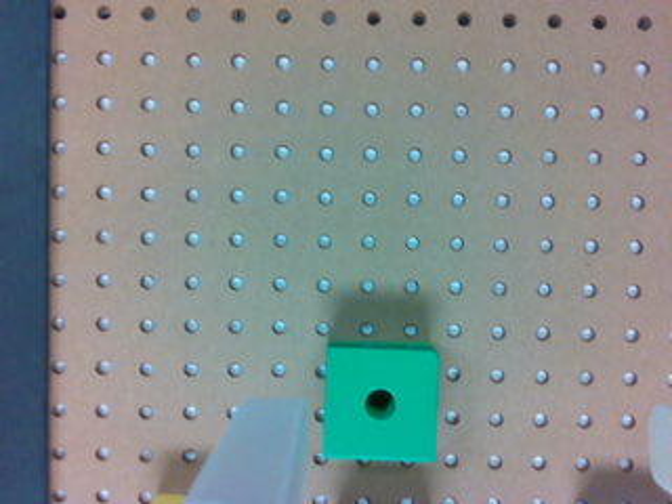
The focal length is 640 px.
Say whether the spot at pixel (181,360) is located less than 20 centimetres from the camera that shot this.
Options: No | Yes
No
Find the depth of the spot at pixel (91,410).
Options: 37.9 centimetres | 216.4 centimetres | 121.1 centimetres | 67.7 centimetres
37.9 centimetres
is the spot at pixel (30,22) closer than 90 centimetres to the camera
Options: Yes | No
Yes
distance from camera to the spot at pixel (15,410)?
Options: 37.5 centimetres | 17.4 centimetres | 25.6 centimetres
37.5 centimetres
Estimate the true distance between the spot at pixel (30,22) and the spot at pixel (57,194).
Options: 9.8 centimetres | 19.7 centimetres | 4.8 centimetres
9.8 centimetres
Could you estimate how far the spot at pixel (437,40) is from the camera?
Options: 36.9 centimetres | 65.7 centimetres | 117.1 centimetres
36.9 centimetres
